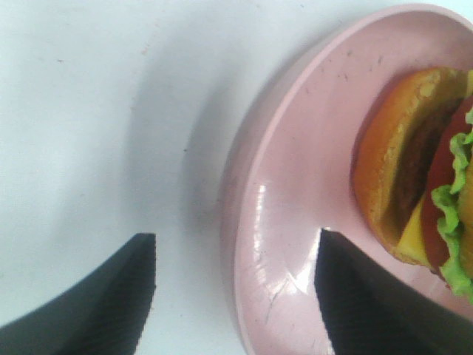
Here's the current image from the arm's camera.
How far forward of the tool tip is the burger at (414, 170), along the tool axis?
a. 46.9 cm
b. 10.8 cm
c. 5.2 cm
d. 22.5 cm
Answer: c.
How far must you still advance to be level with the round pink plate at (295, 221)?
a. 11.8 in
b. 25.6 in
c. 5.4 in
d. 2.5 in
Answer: d.
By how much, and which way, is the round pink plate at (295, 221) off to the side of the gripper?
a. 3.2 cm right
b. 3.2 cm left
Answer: a.
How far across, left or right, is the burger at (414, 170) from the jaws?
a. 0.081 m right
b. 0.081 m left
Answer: a.
